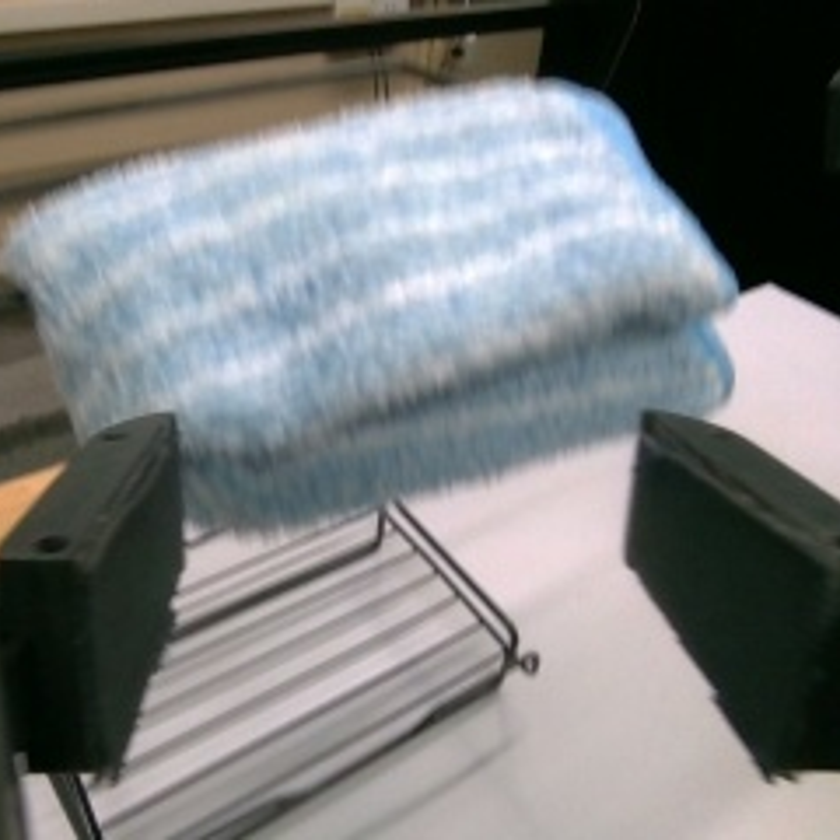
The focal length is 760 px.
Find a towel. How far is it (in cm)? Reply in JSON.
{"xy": [404, 288], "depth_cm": 13.9}
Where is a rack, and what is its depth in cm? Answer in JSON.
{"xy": [295, 691], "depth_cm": 37.1}
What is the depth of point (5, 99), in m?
1.24
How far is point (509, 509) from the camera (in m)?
0.47
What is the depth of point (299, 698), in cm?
36.8
